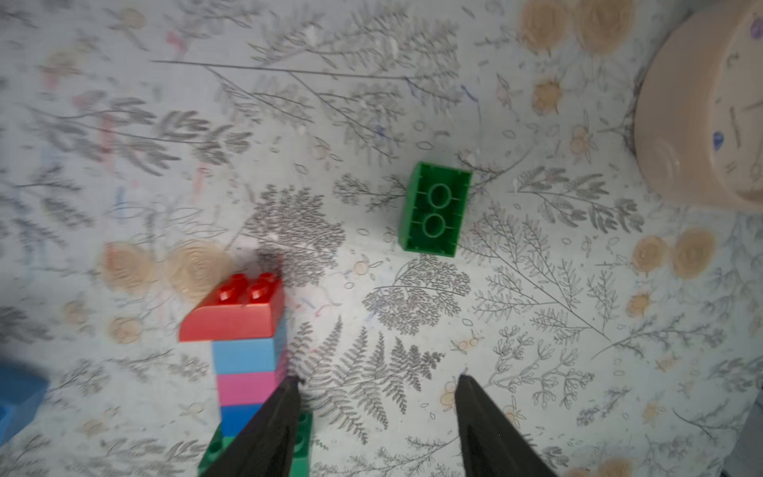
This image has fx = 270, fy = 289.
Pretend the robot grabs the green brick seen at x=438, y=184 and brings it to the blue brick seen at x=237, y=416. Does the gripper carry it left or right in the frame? Left
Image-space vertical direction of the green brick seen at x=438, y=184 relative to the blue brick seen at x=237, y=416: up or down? Up
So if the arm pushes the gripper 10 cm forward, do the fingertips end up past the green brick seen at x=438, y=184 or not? Yes
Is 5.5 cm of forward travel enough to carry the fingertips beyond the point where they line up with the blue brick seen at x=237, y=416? Yes
